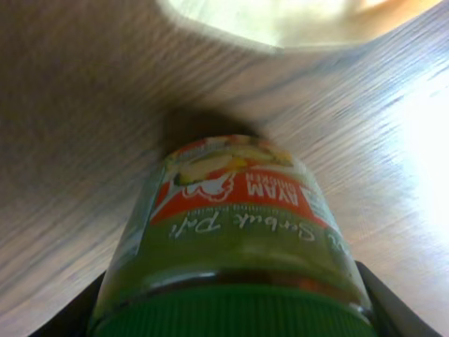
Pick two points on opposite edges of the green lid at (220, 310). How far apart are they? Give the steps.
Actual size ≈ 4.6 cm
Opposite edges: (120, 310), (354, 310)
Size in pixels = 354 - 120 = 234 px
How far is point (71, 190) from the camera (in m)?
0.126
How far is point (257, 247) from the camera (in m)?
0.061
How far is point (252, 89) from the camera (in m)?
0.108
